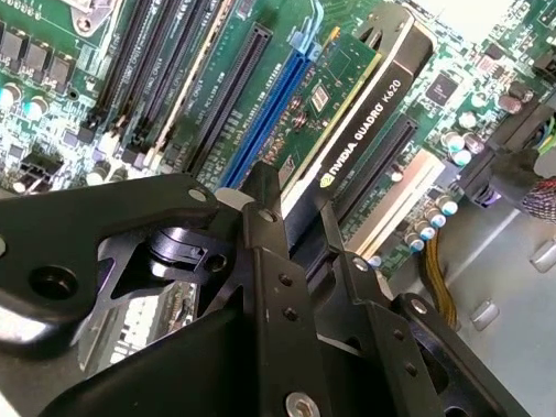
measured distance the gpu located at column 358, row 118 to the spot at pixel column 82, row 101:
13.9 centimeters
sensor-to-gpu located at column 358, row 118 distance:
12.4 centimeters
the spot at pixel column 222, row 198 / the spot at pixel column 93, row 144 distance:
11.7 centimeters
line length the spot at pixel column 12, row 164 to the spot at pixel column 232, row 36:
12.7 centimeters
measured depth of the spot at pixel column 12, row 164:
21.3 centimeters
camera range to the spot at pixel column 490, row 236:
21.9 centimeters
